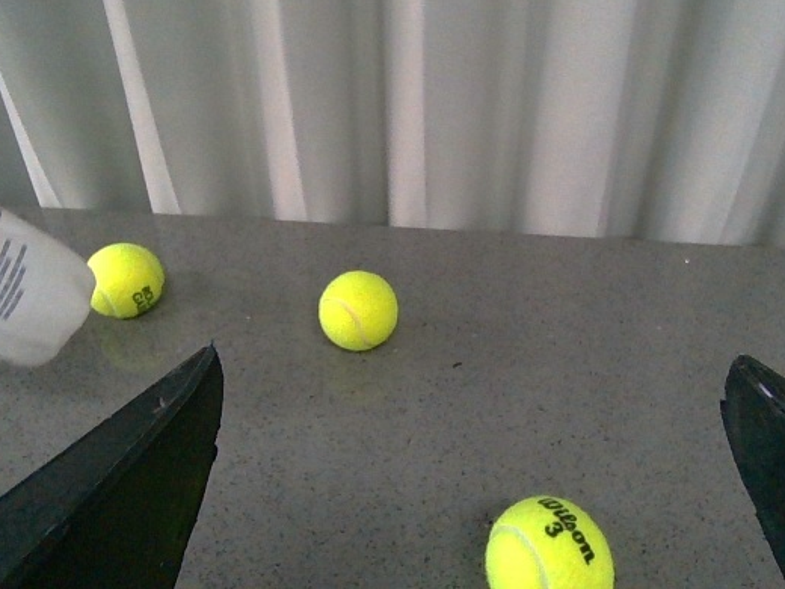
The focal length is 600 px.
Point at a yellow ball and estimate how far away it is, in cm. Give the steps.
Position in the image: (545, 544)
Edge pixels: (489, 542), (606, 542)
Size in pixels = 606 - 489 = 117 px
True size: about 6.1 cm
Depth = focal length * true size / size in pixels = 600 * 6.1 / 117 = 31.3 cm
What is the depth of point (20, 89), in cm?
64.7
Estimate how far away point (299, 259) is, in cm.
65.4
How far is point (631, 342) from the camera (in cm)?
54.0
